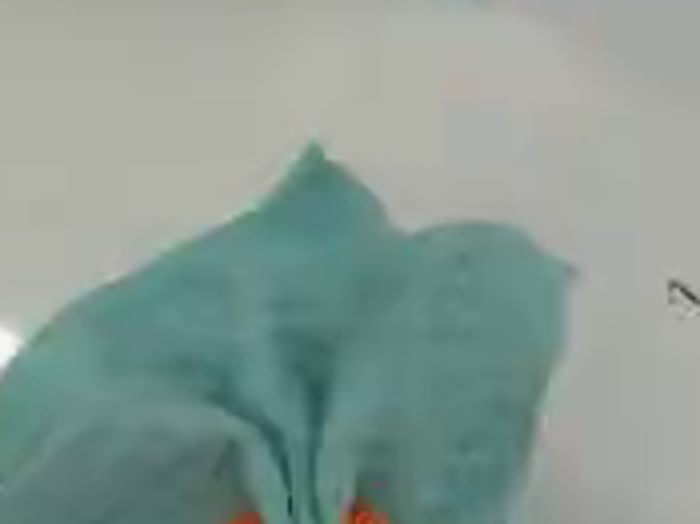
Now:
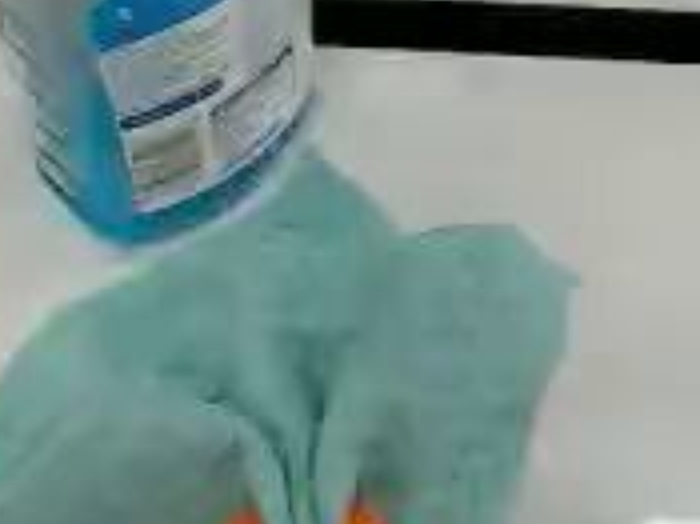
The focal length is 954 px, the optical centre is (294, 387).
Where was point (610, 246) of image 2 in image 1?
out of view
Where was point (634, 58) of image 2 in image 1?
out of view
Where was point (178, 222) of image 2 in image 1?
out of view
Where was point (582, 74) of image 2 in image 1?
out of view
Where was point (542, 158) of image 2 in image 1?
out of view
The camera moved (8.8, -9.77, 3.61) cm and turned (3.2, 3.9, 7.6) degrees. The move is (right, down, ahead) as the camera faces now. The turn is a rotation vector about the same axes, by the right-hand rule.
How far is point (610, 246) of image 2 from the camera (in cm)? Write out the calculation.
Match in image 1: out of view, so can't triangulate
Estimated depth ≈ 36.0 cm
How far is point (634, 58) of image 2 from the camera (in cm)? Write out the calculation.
Match in image 1: out of view, so can't triangulate
Estimated depth ≈ 40.8 cm
